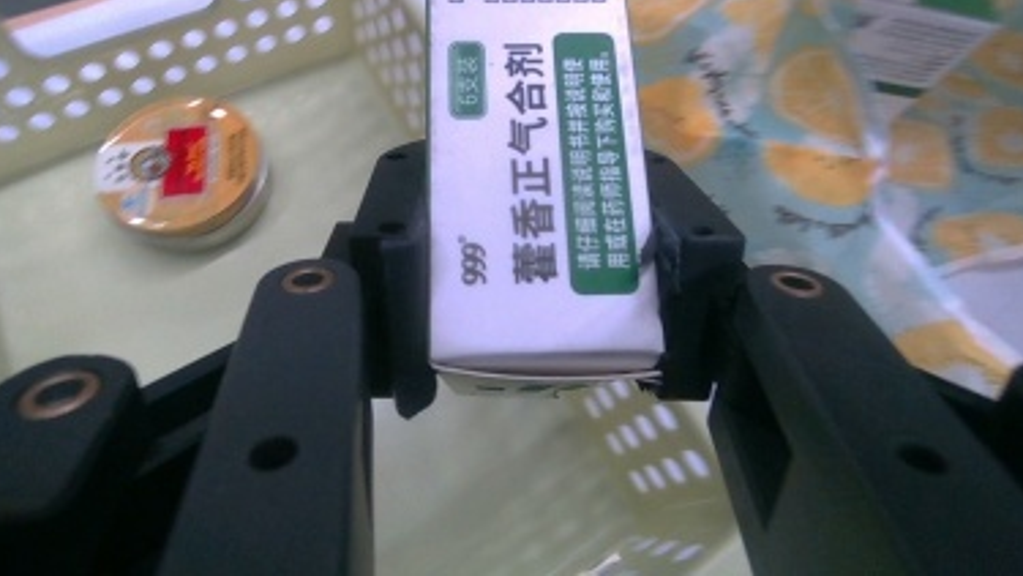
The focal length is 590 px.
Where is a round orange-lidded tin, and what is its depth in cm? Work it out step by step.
Pixel: (181, 165)
Opposite edges: (96, 173), (265, 173)
Apparent span = 265 - 96 = 169 px
Real span ≈ 7.0 cm
Distance = focal length * real span / apparent span = 590 * 7.0 / 169 = 24.4 cm
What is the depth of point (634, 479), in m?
0.212
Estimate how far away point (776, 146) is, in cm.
22.4
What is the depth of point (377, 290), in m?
0.087
